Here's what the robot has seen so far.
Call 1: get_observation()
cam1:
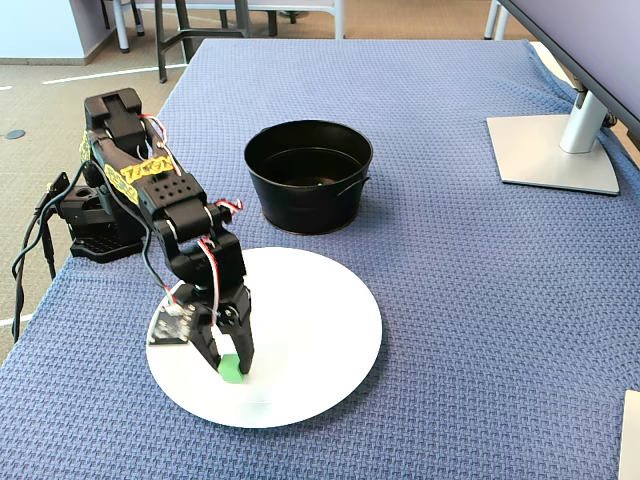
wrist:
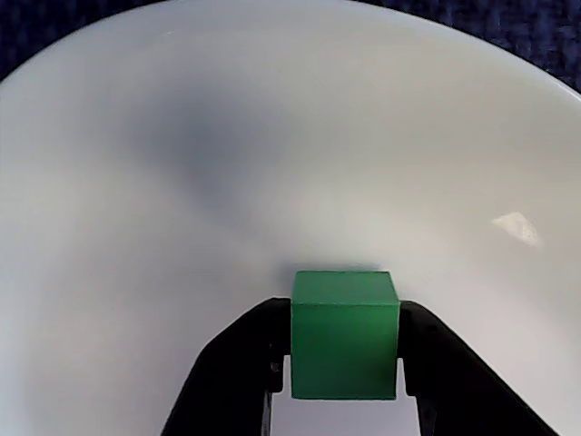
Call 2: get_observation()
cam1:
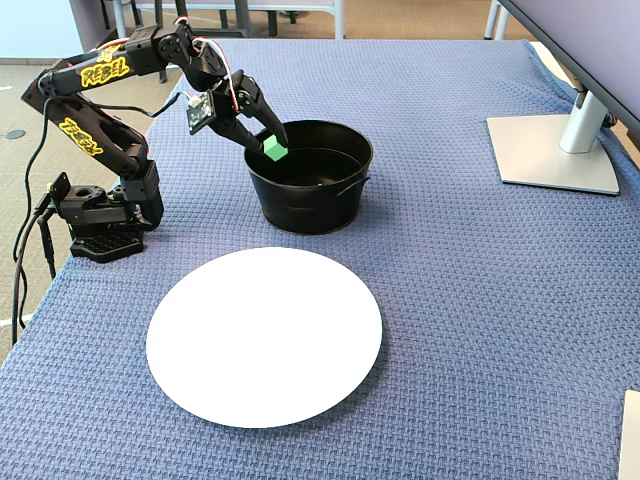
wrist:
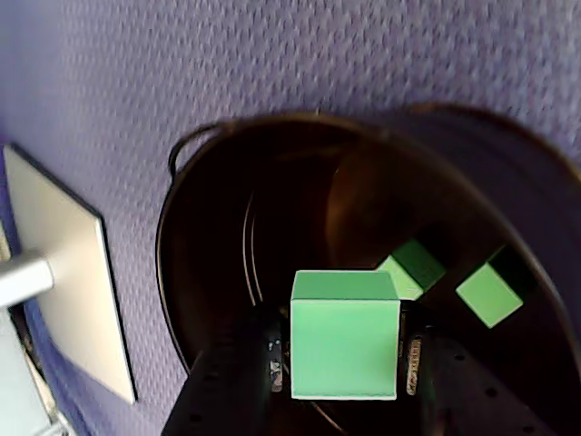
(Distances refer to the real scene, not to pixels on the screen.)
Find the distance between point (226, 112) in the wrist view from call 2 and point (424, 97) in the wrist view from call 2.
11.0 cm
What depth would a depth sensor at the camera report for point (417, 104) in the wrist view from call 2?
20.4 cm
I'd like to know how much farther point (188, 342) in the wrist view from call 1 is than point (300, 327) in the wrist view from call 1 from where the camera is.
3.3 cm
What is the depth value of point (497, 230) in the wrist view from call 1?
11.6 cm
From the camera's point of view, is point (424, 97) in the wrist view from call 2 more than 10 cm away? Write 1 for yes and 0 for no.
1
